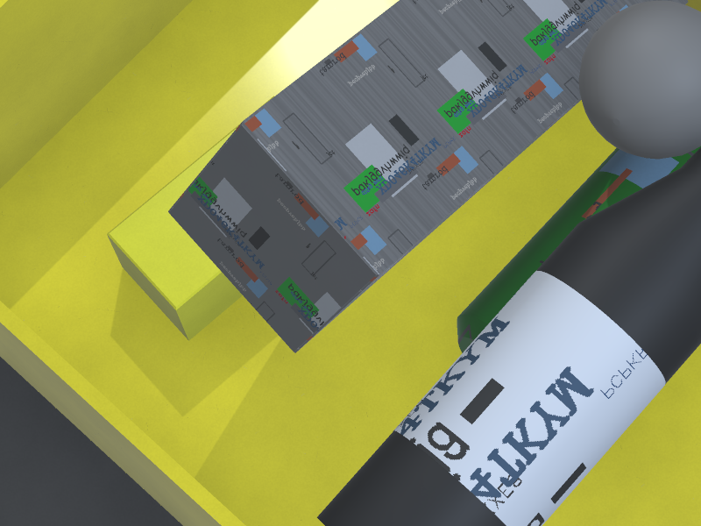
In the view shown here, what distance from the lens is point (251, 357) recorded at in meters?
0.871

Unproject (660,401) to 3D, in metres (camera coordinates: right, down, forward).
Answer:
(0.121, 0.054, 0.855)

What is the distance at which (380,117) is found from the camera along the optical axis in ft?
2.482

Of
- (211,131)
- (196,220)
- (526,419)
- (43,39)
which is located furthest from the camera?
(211,131)

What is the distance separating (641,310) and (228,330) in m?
0.203

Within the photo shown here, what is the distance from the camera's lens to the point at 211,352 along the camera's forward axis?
2.862 ft

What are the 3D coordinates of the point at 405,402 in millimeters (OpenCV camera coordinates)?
(22, 55, 861)

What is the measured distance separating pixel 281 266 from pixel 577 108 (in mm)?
192

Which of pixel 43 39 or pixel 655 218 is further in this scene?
pixel 43 39

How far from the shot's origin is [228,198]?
2.493ft

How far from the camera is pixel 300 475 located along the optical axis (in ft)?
2.801

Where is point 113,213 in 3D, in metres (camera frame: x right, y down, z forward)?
(-0.097, -0.020, 0.895)

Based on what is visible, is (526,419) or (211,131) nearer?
(526,419)

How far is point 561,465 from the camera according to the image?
0.736 m

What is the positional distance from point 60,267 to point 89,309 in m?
0.022

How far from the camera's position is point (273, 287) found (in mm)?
772

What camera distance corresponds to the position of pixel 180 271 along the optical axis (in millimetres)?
841

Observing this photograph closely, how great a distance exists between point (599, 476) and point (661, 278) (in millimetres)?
134

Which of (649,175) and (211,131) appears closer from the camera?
(649,175)

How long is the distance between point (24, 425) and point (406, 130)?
217 mm

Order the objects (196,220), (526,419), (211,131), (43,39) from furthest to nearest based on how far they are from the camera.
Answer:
1. (211,131)
2. (43,39)
3. (196,220)
4. (526,419)

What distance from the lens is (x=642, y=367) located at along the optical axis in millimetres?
740

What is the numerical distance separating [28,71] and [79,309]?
0.328ft
